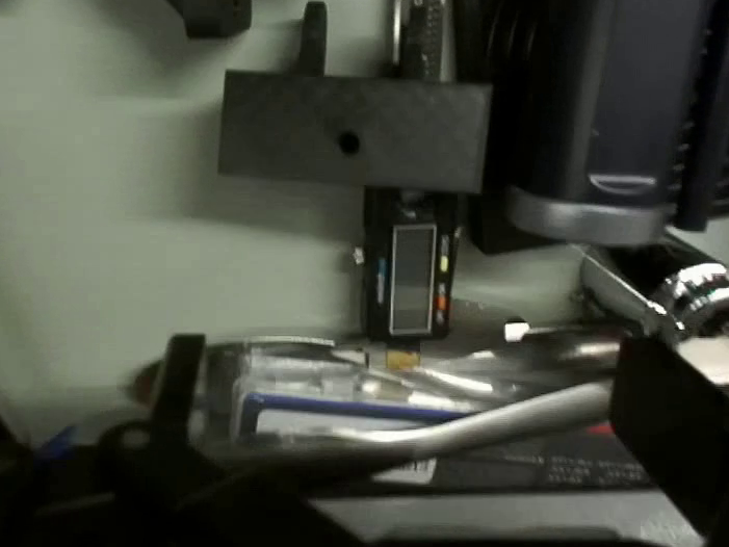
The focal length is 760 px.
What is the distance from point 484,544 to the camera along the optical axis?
0.326 feet

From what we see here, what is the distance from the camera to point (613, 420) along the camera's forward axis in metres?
0.171

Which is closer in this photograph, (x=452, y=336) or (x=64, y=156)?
(x=64, y=156)

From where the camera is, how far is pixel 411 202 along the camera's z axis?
265 mm

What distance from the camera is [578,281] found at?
0.997ft

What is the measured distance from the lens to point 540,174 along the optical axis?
232mm

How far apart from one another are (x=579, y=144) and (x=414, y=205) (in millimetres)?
61

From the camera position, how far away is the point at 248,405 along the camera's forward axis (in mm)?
266

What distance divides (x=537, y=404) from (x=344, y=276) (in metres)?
0.081

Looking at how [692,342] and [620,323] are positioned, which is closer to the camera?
[692,342]

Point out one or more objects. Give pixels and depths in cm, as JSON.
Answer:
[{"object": "block", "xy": [354, 130], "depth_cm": 22.1}]

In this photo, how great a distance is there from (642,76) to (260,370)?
15.5cm

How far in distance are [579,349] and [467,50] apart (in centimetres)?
11.7

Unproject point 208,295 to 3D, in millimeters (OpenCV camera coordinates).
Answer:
(-58, 8, 281)

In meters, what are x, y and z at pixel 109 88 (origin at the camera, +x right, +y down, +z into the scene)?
(-0.085, -0.062, 0.246)

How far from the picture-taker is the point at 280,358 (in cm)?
28.1

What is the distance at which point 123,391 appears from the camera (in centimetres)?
28.9
